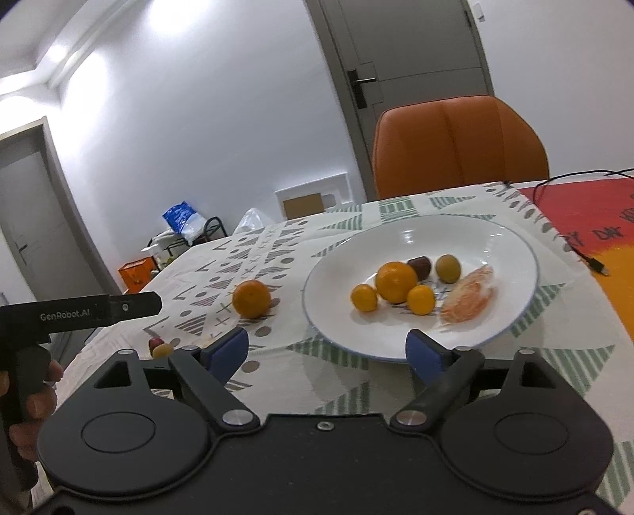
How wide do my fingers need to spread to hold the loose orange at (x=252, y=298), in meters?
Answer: Around 0.044 m, I'd say.
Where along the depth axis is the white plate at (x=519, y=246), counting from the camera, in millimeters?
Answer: Roughly 220 mm.
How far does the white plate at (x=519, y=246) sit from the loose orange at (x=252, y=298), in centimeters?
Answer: Estimated: 26.7 cm.
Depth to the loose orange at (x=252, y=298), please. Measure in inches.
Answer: 11.9 in.
